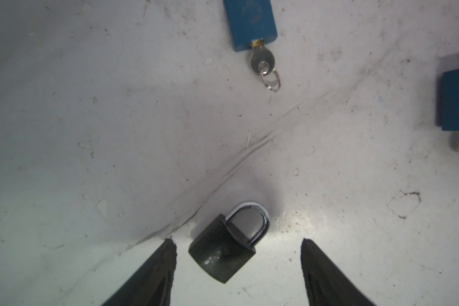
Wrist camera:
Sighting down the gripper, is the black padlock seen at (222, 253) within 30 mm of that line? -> yes
